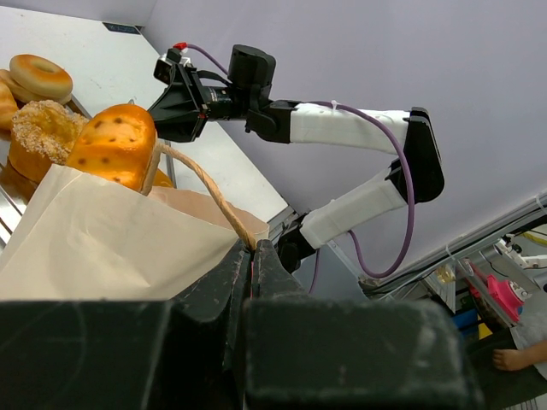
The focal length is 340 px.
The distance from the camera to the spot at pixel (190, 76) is 0.508 m.
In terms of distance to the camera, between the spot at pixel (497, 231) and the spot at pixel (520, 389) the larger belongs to the spot at pixel (520, 389).
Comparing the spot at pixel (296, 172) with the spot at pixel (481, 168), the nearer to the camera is the spot at pixel (481, 168).
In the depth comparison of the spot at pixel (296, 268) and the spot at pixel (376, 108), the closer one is the spot at pixel (296, 268).
